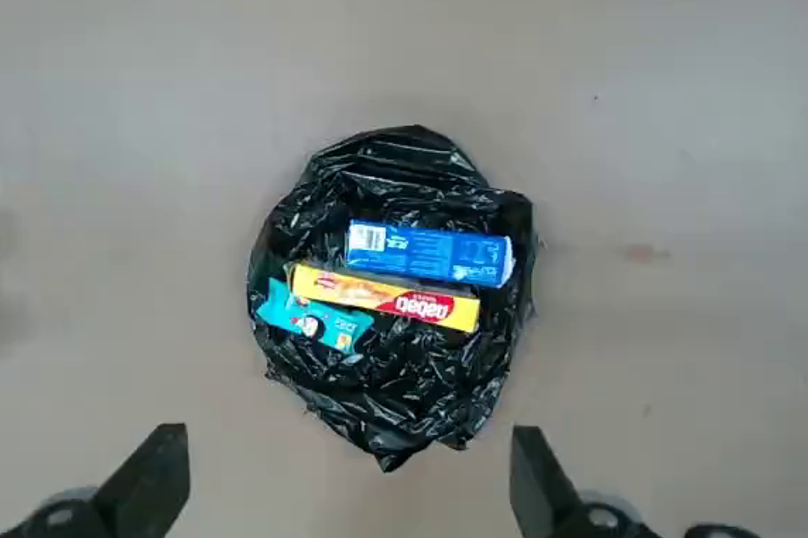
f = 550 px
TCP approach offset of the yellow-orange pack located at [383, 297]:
42 centimetres
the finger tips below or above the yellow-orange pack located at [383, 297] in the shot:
below
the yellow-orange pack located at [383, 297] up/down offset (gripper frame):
4 centimetres down
